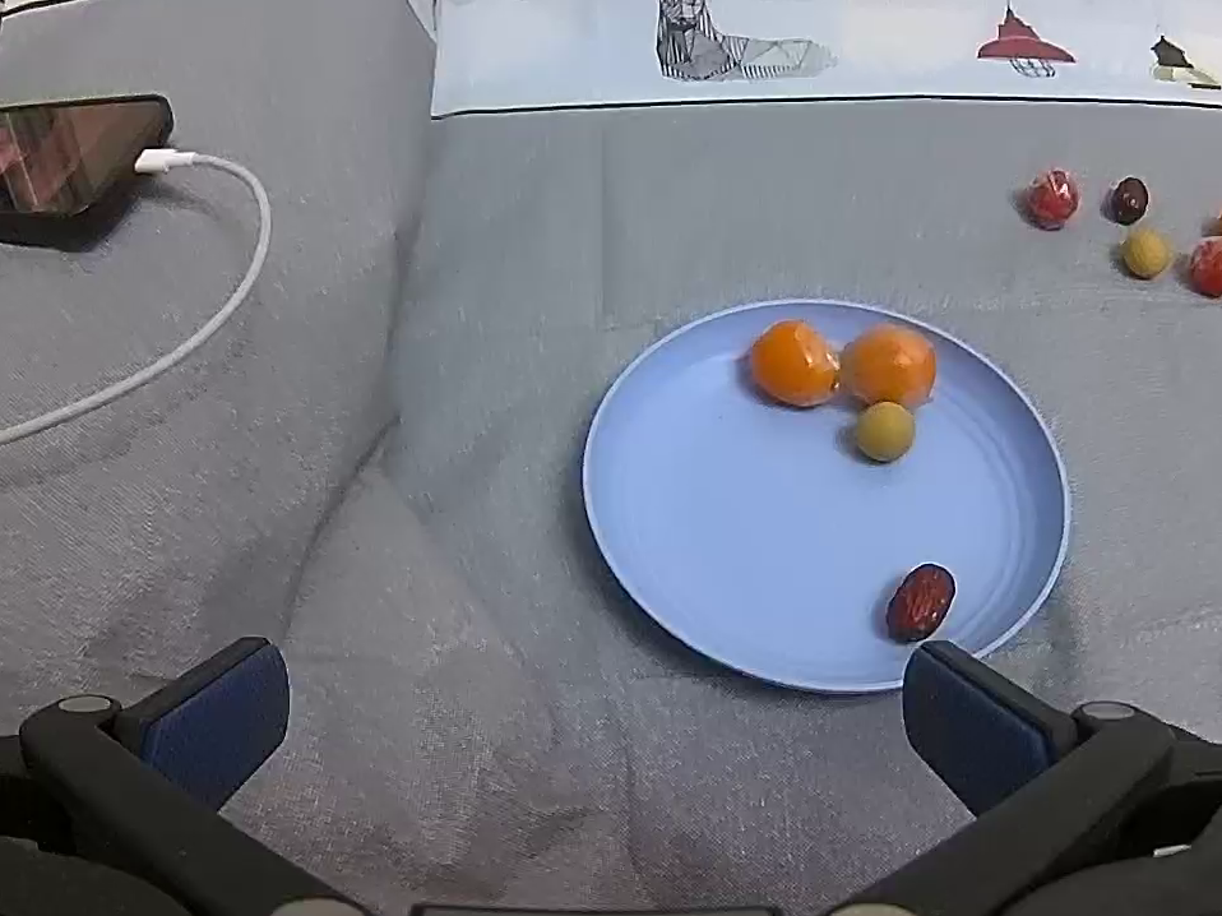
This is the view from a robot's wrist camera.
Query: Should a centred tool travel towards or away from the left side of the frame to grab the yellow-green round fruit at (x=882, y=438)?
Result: away from
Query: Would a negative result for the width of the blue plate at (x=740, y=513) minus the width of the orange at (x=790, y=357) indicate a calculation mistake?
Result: yes
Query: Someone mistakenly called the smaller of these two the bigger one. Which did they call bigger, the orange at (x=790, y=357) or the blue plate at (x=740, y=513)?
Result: the orange
